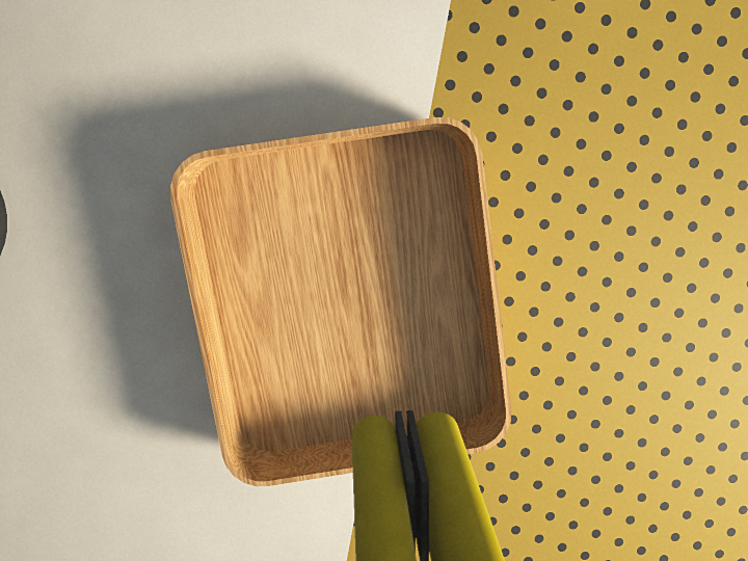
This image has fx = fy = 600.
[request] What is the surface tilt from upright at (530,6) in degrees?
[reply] 90°.
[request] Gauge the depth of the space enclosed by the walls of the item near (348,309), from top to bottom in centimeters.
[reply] 3.8 cm.
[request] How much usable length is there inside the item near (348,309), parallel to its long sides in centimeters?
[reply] 17.4 cm.
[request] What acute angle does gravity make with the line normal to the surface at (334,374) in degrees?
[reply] 0°.
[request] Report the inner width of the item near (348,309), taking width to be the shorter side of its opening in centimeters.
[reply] 15.2 cm.
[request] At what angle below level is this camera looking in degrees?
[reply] 80°.
